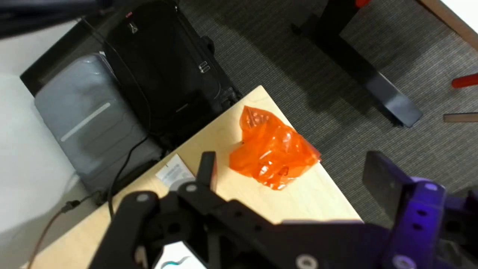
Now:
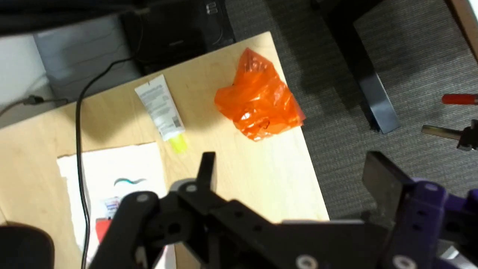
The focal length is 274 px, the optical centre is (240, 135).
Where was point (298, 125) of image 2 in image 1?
[316, 162]
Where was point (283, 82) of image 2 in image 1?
[289, 126]
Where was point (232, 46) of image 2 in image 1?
[231, 108]
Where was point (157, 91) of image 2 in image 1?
[175, 171]
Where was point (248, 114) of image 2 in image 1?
[265, 167]
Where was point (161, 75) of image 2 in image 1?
[176, 155]
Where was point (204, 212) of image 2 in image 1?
on the gripper
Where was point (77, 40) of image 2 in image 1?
[95, 133]
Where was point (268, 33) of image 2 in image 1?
[260, 86]
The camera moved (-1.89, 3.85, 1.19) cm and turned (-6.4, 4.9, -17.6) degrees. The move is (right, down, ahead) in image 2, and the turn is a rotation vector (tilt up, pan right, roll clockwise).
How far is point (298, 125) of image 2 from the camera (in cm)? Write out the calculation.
Match in image 1: (316, 162)
Lens distortion: small
Without the rotation = (316, 162) rotated by (6.4, -4.9, 17.6) degrees = (284, 149)
Parallax in y = 149 - 125 = 24 px
Pixels from centre = 149 - 135 = 14 px
Depth = (focal length * move down - pixels from centre * move ahead) / parallax = (274 * 3.85 - 14 * 1.19) / 24 = (1054.9 - 16.66) / 24 = 1038.24 / 24 = 43.3 cm
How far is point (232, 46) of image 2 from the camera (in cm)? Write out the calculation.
Match in image 1: (231, 108)
Lens distortion: small
Without the rotation = (231, 108) rotated by (6.4, -4.9, 17.6) degrees = (221, 72)
Parallax in y = 72 - 46 = 26 px
Pixels from centre = 72 - 135 = -63 px
Depth = (focal length * move down - pixels from centre * move ahead) / parallax = (274 * 3.85 - (-63) * 1.19) / 26 = (1054.9 - (-74.97)) / 26 = 1129.87 / 26 = 43.5 cm
